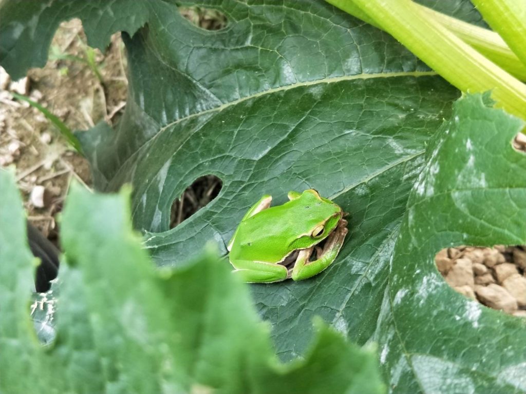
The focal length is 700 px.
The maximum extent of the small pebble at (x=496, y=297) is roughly 1.7 cm.
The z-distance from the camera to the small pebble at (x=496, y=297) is 25.6 cm.
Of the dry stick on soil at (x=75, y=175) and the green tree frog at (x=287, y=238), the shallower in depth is the green tree frog.
